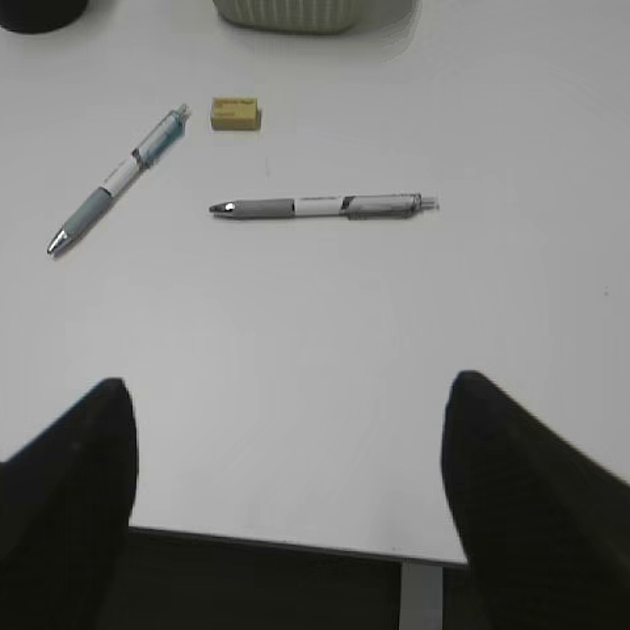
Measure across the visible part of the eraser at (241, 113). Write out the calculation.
Actual size ≈ 3.4 cm
Endpoints: (211, 113), (260, 113)
Size in pixels = 260 − 211 = 49 px
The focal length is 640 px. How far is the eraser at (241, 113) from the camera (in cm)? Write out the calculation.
Depth = focal length × actual size / size in pixels = 640 × 3.4 / 49 = 44.4 cm
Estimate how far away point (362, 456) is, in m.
0.331
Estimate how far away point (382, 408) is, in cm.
34.4
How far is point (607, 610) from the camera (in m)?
0.064
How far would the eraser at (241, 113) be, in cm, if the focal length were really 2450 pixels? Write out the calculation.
Depth = focal length × actual size / size in pixels = 2450 × 3.4 / 49 = 170.0 cm
